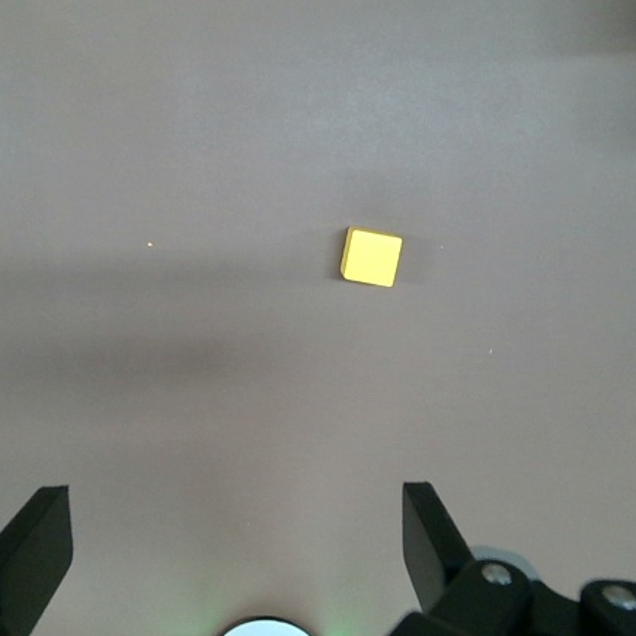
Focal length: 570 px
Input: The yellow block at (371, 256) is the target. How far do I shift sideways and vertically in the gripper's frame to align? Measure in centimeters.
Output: 11.1 centimeters to the right, then 4.5 centimeters up
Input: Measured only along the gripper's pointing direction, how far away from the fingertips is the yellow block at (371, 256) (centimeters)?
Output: approx. 40.2 centimeters
